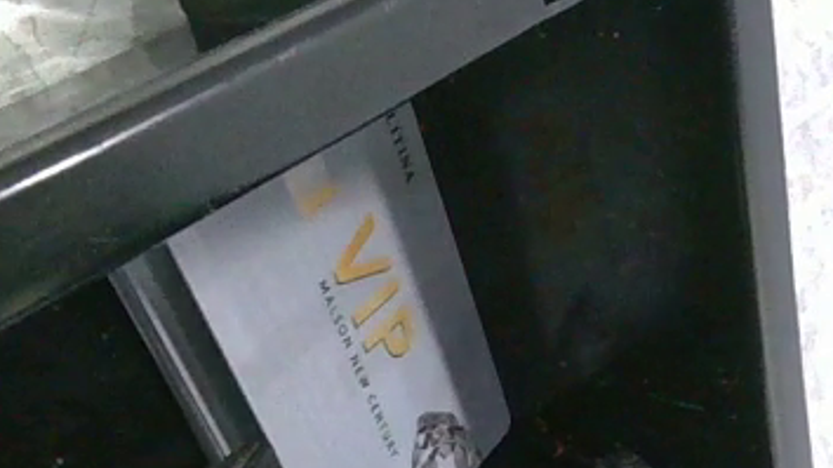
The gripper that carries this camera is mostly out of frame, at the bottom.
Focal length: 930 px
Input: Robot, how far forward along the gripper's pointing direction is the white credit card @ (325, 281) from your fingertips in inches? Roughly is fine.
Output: 1 inch
